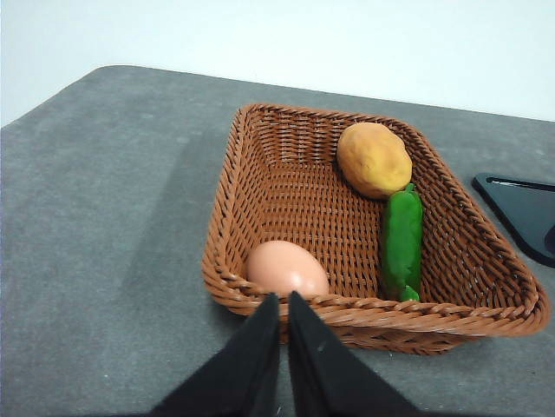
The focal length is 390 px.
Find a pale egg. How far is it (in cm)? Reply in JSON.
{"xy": [288, 269], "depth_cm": 23.5}
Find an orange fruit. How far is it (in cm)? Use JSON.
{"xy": [374, 160], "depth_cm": 35.7}
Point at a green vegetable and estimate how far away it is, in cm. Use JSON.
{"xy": [402, 239], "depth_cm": 29.7}
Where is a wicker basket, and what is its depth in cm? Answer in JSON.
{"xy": [251, 165], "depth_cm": 35.1}
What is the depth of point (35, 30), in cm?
63.5
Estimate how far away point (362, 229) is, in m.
0.343
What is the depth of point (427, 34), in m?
0.640
